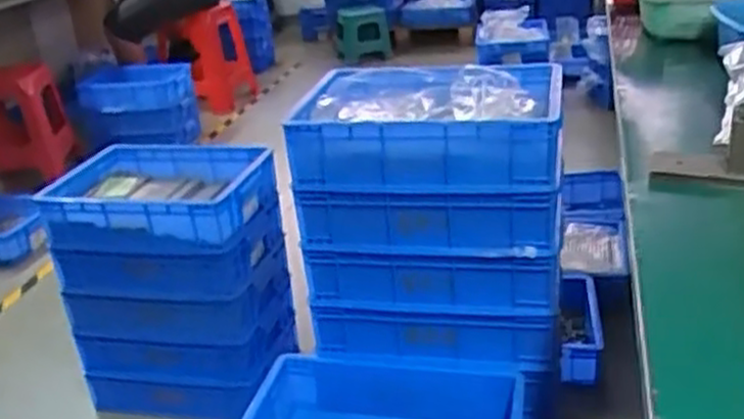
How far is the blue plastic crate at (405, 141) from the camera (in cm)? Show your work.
Edges: (282, 129), (562, 120)
Real size ≈ 44.9 cm
Size in pixels = √((562 − 282)² + (129 − 120)²) = 280 px
Focal length ≈ 790 px
Distance from the camera = focal length × real size ÷ size in pixels = 790 × 44.9 ÷ 280 = 126.7 cm
